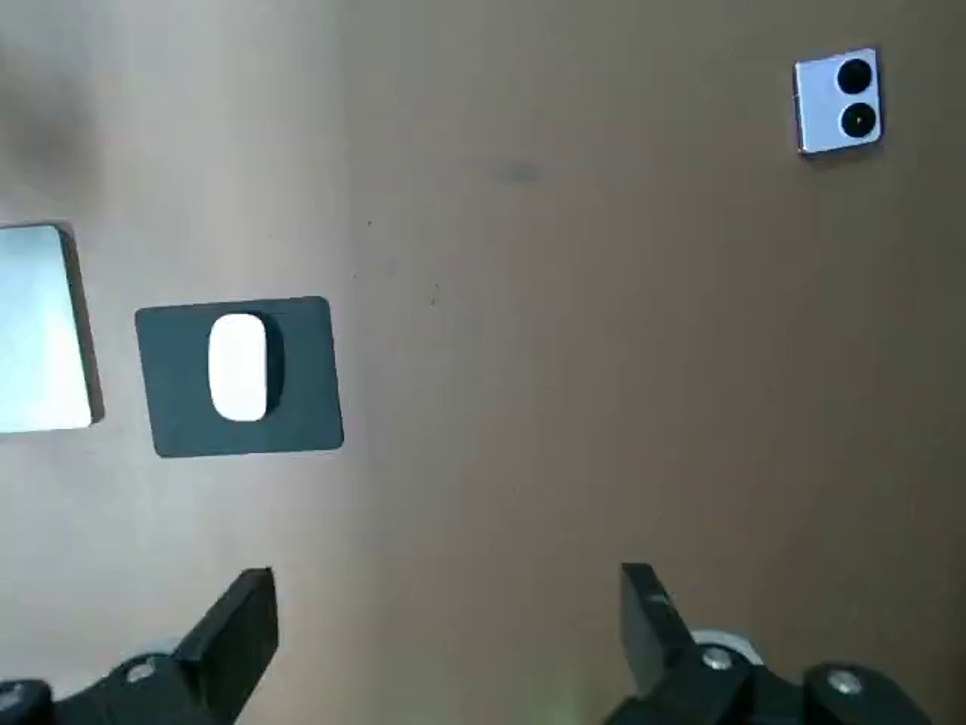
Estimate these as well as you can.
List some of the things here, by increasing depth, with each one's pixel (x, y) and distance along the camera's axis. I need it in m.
1. white computer mouse: [237, 358]; 0.594 m
2. dark gray mouse pad: [304, 414]; 0.620 m

